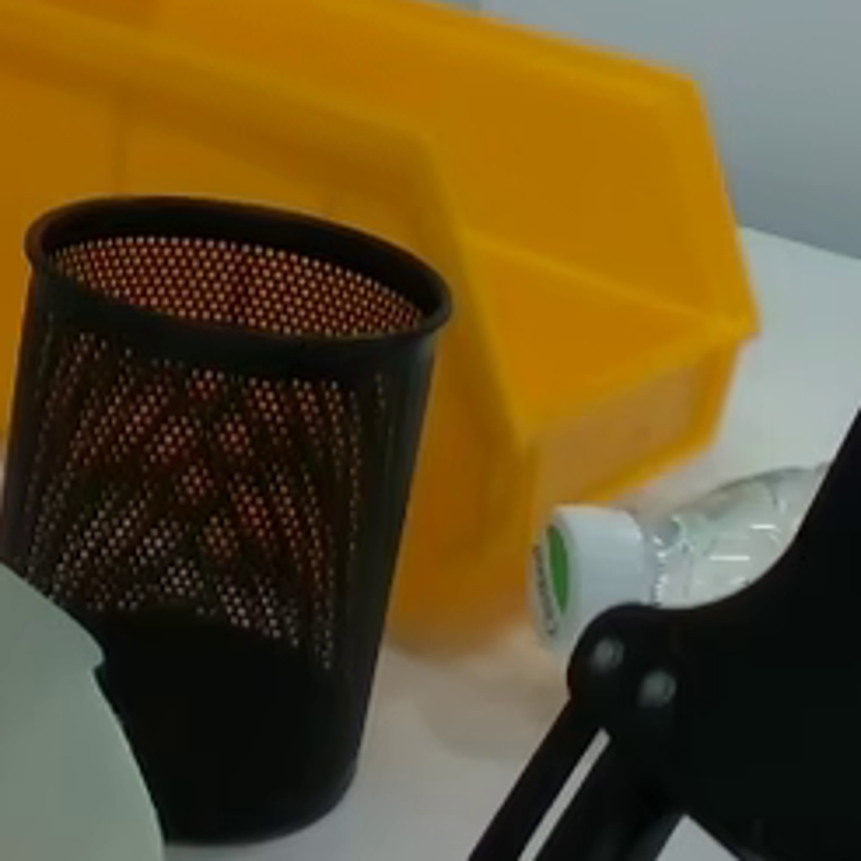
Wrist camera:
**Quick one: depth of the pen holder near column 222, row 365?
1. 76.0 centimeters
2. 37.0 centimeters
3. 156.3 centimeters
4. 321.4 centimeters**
2.

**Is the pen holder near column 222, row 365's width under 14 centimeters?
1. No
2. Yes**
2.

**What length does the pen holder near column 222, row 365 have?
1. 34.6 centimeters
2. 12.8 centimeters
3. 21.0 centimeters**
2.

